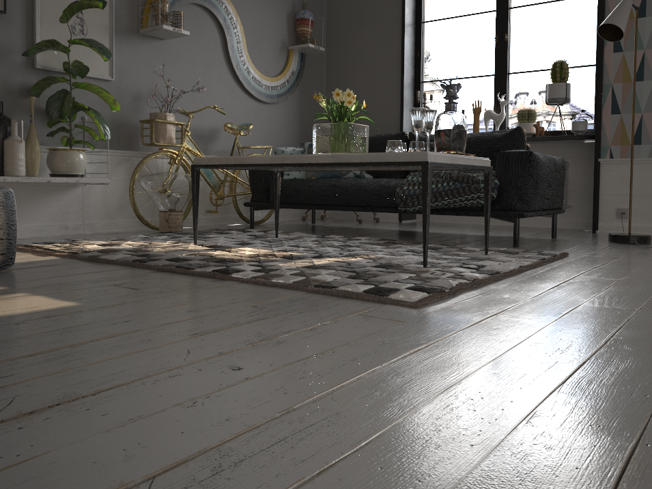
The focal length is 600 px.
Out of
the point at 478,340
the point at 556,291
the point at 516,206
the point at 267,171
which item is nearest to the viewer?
the point at 478,340

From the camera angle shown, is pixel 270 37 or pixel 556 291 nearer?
pixel 556 291

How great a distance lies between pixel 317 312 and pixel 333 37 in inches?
201

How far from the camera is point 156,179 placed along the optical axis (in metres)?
4.09

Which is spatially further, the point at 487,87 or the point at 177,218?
the point at 487,87

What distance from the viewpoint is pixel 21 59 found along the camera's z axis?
12.4 feet

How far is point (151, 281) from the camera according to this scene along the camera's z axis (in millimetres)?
2258

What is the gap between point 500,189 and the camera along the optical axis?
367 centimetres

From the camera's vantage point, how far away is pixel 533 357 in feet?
4.29

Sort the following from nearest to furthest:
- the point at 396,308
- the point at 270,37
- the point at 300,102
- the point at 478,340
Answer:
the point at 478,340, the point at 396,308, the point at 270,37, the point at 300,102

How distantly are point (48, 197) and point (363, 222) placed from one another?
2.90 m

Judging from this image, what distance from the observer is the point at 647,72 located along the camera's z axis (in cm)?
457

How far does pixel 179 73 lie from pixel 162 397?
419cm

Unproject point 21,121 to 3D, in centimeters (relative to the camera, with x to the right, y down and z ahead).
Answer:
(-178, -72, 351)

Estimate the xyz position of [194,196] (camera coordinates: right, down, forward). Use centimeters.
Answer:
(-73, -27, 334)

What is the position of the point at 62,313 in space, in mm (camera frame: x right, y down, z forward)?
(-729, 191, 1691)

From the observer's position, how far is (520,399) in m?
1.05

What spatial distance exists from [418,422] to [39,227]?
3638 mm

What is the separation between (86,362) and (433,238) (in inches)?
125

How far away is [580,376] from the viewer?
1186 millimetres

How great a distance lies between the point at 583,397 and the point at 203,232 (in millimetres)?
3370

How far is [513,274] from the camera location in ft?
8.12

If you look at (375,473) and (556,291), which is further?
(556,291)
